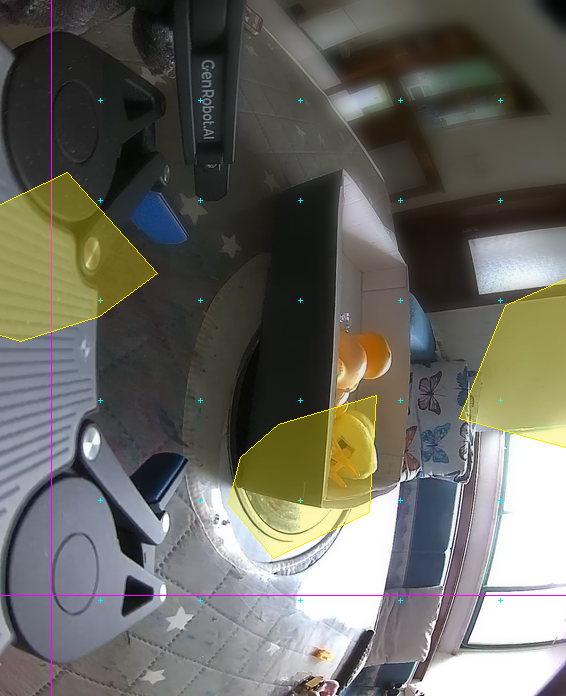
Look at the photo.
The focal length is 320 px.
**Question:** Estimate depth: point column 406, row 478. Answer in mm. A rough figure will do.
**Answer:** about 1401 mm

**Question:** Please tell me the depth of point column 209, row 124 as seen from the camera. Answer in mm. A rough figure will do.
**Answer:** about 89 mm

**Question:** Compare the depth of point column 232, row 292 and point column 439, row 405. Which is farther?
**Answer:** point column 439, row 405

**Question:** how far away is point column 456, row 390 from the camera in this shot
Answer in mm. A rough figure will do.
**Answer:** about 1433 mm

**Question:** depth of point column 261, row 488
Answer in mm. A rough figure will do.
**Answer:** about 215 mm

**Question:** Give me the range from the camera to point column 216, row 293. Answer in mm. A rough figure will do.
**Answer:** about 224 mm

